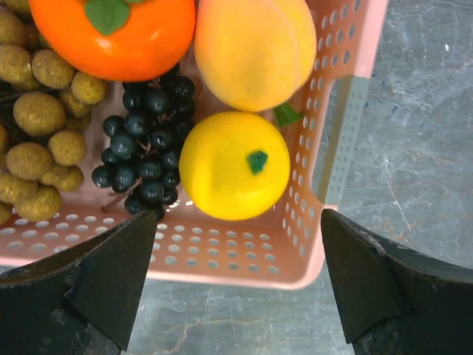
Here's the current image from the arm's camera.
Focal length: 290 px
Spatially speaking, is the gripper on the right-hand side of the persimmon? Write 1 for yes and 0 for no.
1
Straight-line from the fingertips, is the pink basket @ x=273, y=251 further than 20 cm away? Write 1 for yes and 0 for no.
0
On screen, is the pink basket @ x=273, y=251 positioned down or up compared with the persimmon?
down
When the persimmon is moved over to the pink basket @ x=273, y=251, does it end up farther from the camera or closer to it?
farther
